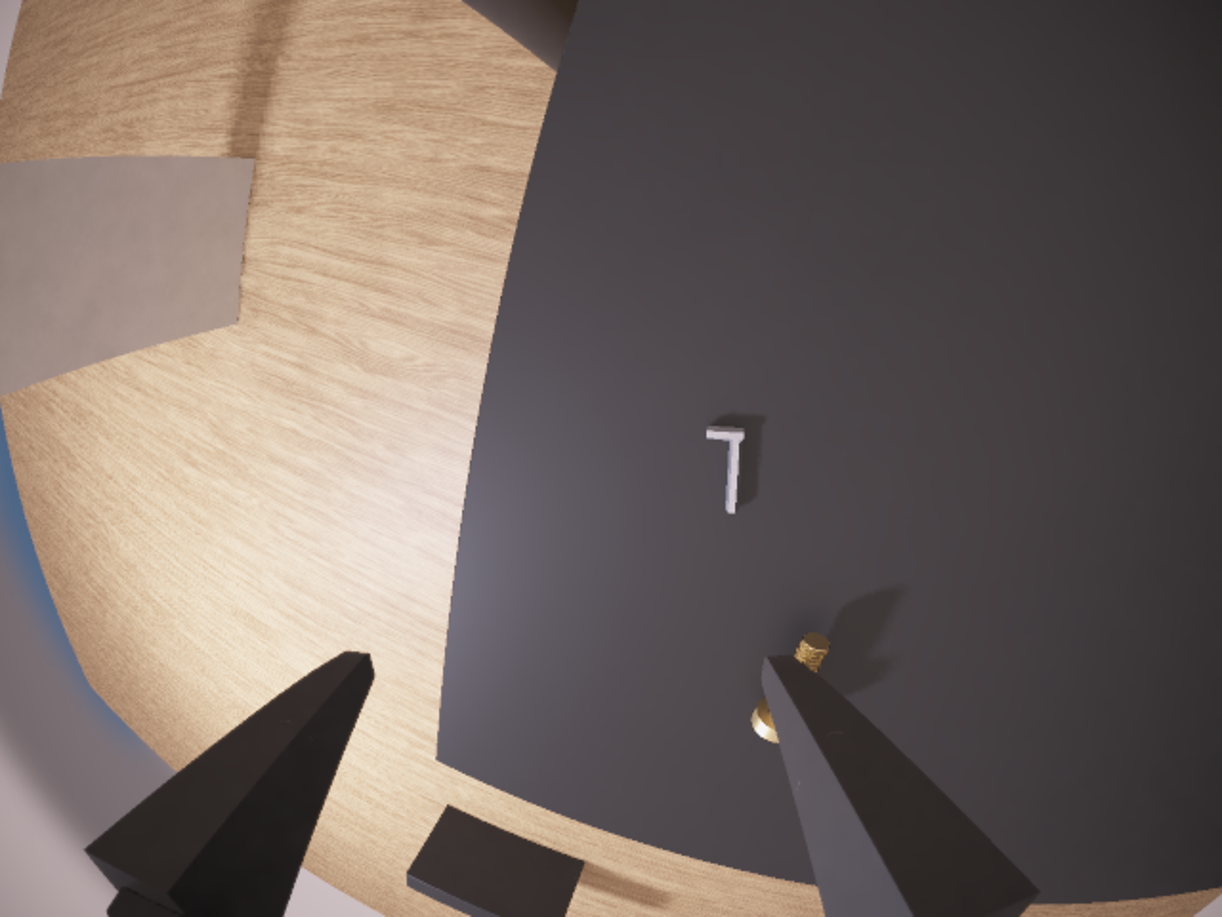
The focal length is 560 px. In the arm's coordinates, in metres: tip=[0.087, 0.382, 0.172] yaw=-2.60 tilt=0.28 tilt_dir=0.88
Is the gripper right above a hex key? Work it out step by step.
Hex key: at (732, 461)
Spot straight below the gripper: (693, 400)
Gap right in the image ≈ 0.025 m
Gap up in the image ≈ -0.034 m
Image right, in the arm's axes = (cos(yaw), sin(yaw)) = (cos(-2.60), sin(-2.60)) = (-0.857, -0.516)
Image up, in the arm's axes = (-sin(yaw), cos(yaw)) = (0.516, -0.857)
Move = gap right × image right + gap up × image up = 0.025 × (-0.857, -0.516) + (-0.034) × (0.516, -0.857) = (-0.039, 0.016) m
Target = tip + move = (0.087, 0.382) + (-0.039, 0.016) = (0.048, 0.398) m
Distance to move = √((-0.039)² + 0.016²) = 0.042 m
Lined up (within 0.02 m)? 0.042 ≥ 0.02, so no
